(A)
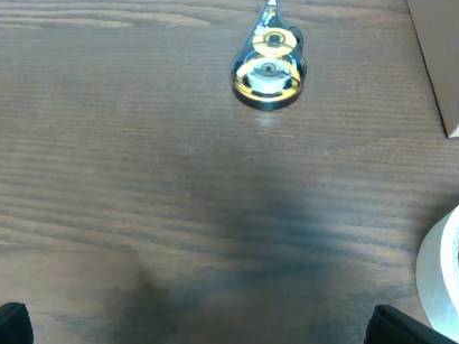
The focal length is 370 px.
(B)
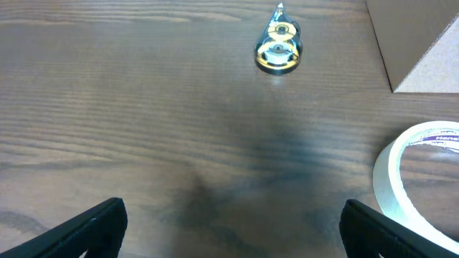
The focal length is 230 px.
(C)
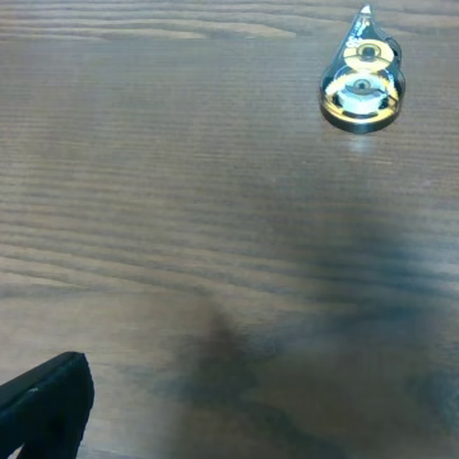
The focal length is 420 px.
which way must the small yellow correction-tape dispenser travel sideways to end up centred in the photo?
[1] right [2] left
2

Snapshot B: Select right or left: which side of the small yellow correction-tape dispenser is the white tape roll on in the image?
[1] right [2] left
1

